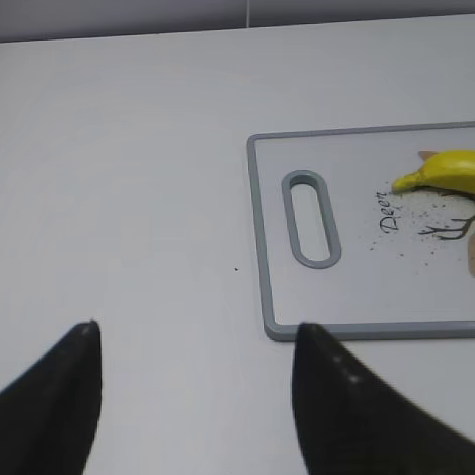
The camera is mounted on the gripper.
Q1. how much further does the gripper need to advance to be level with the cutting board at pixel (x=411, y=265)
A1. 25.5 cm along the approach axis.

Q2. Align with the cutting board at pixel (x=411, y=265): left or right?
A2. Looks like right.

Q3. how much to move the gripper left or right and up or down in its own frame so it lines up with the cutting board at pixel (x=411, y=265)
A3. It's 17.1 cm to the right and 9.1 cm down.

